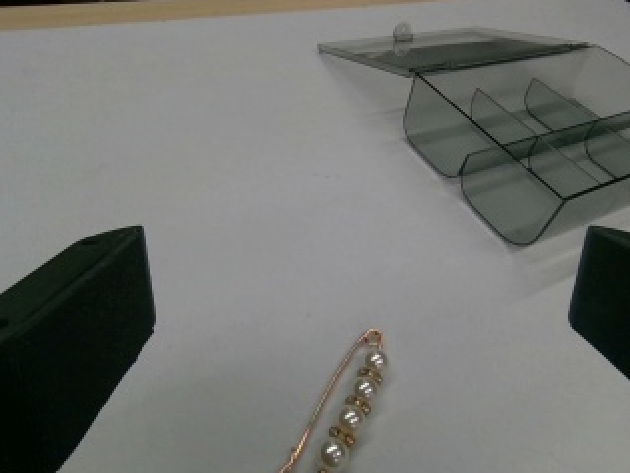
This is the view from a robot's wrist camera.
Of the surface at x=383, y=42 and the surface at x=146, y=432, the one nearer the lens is the surface at x=146, y=432.
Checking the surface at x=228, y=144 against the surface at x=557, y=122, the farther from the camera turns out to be the surface at x=557, y=122.
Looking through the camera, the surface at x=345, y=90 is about 33 centimeters away.
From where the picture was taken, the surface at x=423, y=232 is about 24 centimeters away.
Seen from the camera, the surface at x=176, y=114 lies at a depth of 29 centimeters.
